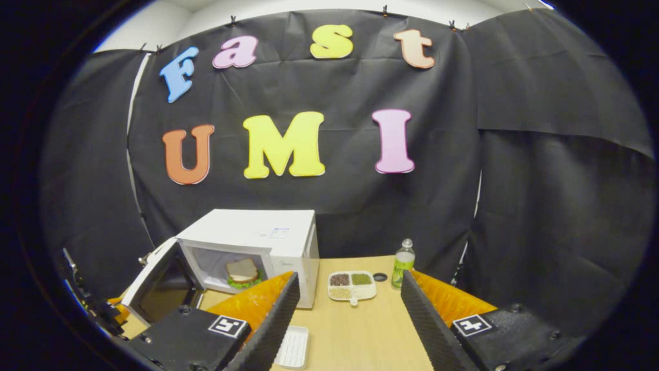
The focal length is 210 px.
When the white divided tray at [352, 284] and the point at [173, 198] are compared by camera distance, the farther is the point at [173, 198].
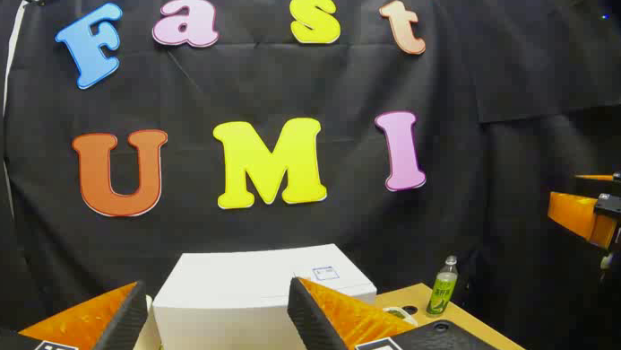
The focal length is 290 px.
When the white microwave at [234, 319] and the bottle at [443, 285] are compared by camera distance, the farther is the bottle.
